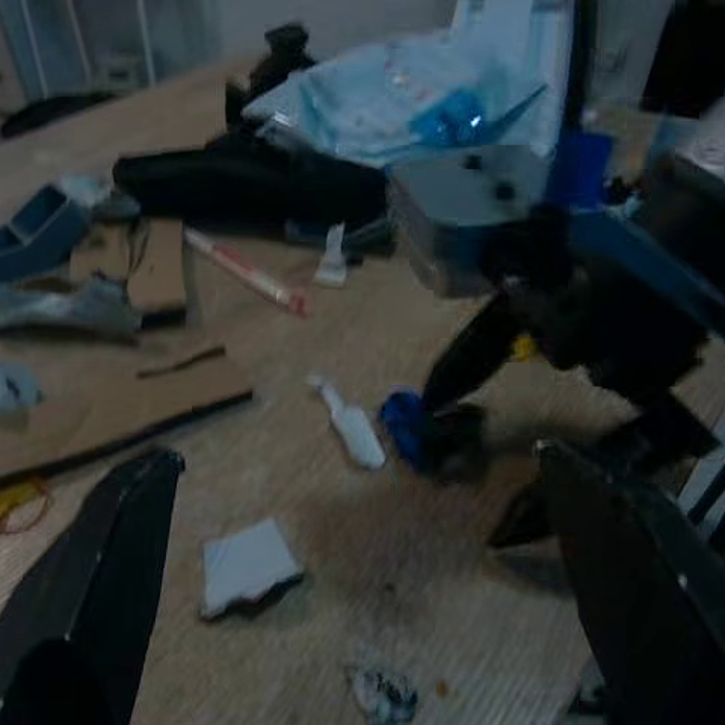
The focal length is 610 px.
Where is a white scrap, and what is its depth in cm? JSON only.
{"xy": [246, 564], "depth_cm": 24.8}
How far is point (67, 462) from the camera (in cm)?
29.8
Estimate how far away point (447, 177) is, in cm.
20.1
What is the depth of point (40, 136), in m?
0.65
